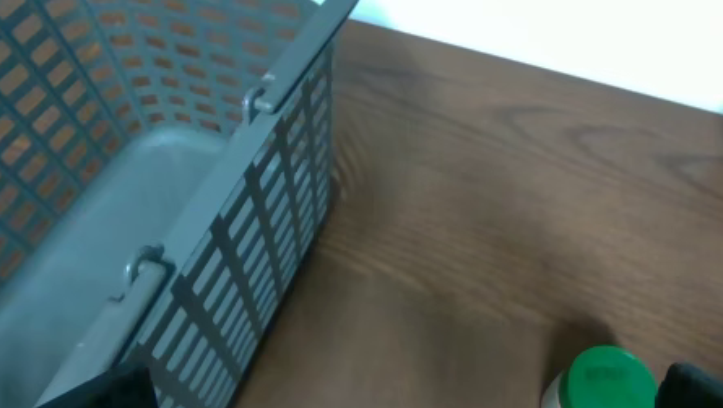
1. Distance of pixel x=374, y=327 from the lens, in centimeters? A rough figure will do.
Approx. 49 centimeters
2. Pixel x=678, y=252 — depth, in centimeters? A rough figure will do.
Approx. 51 centimeters
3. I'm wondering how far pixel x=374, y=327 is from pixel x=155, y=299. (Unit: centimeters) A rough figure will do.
Approx. 30 centimeters
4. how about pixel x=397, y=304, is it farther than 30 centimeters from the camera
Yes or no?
Yes
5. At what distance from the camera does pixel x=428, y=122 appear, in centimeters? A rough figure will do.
Approx. 62 centimeters
